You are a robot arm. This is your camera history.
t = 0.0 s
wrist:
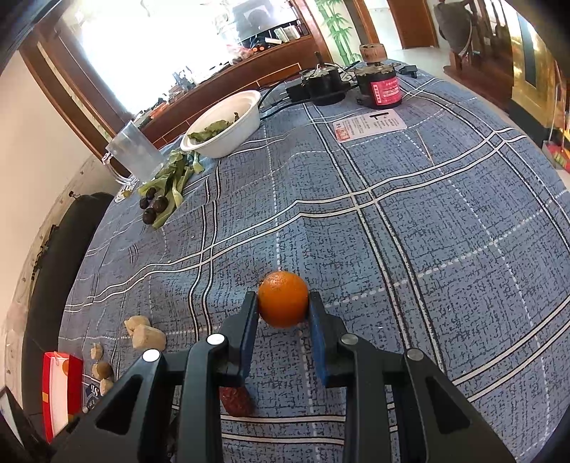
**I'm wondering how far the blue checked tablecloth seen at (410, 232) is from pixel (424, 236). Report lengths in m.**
0.010m

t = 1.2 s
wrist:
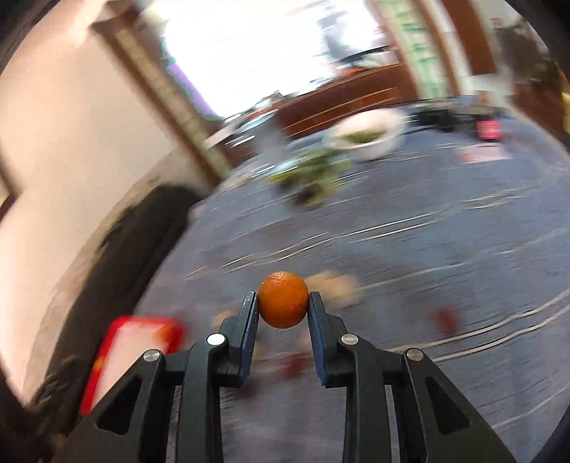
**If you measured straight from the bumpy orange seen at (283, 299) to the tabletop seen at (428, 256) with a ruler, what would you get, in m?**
Roughly 0.169m.

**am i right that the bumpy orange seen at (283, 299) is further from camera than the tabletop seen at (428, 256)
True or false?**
false

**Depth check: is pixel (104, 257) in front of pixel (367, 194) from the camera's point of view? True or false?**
false

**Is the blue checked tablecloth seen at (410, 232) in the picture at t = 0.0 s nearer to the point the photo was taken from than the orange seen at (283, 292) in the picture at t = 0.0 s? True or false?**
false

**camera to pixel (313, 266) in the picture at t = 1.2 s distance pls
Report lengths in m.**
Somewhere near 0.261m.

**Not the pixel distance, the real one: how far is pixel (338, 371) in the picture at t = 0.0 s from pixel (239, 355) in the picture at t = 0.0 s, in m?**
~0.035m

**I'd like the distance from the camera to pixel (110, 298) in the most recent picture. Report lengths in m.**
About 0.803m.

